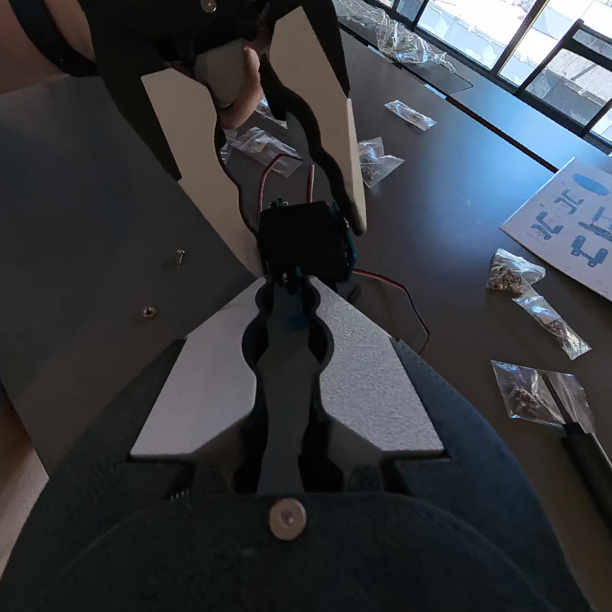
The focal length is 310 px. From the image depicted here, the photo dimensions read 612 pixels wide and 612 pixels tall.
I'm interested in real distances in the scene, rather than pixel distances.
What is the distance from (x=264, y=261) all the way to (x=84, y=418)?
115 mm

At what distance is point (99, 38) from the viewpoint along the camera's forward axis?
116 millimetres

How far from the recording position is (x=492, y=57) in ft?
9.217

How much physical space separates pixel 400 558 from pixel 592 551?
0.212 m

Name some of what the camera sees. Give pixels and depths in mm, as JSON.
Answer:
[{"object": "bracket", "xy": [293, 276], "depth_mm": 152}, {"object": "screw", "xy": [179, 256], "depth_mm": 201}, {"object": "servo", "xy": [299, 240], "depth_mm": 159}]

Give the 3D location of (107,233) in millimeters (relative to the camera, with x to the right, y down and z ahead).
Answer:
(-133, -48, 198)

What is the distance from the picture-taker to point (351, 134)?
0.150 m

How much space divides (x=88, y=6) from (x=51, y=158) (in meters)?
0.151

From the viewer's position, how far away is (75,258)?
0.184m

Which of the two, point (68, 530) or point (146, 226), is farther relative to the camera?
point (146, 226)

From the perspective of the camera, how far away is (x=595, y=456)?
0.619 feet

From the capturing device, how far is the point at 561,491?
0.187m

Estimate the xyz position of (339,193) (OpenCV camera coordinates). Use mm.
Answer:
(17, -58, 160)

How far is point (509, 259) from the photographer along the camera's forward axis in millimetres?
281

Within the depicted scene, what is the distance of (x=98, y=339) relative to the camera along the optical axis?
0.163 meters

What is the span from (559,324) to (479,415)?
24.0cm

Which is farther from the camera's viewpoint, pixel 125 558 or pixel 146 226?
pixel 146 226
